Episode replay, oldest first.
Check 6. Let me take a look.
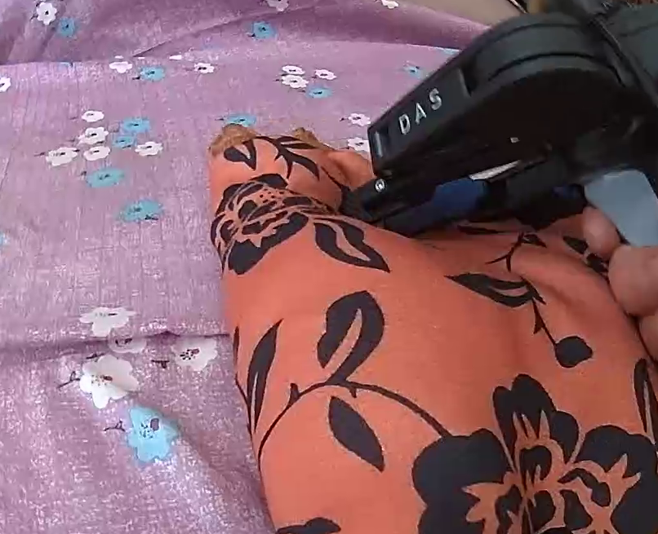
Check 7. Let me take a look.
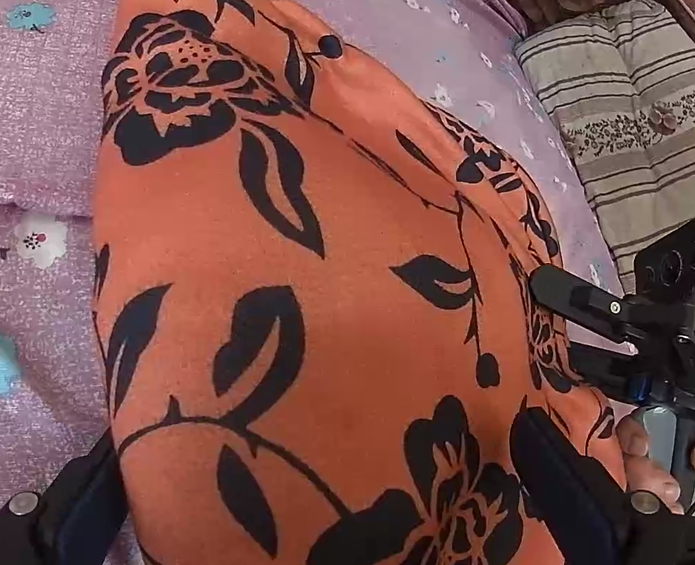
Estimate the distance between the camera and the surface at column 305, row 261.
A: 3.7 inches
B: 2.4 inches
A: 3.7 inches
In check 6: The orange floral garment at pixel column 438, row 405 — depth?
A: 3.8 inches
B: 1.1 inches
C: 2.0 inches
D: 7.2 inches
A: 3.8 inches
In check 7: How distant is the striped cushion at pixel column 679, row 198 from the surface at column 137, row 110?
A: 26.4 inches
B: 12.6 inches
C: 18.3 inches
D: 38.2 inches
A: 26.4 inches
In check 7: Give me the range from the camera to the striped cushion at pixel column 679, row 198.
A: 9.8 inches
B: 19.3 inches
B: 19.3 inches
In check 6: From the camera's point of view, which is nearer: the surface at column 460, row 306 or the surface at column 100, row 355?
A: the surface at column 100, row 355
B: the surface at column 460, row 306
B: the surface at column 460, row 306
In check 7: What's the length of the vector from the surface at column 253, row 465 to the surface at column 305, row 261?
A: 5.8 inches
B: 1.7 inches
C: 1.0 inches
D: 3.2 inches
B: 1.7 inches
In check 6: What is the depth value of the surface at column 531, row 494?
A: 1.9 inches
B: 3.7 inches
B: 3.7 inches
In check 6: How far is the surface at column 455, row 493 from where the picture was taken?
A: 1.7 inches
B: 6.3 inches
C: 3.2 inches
C: 3.2 inches
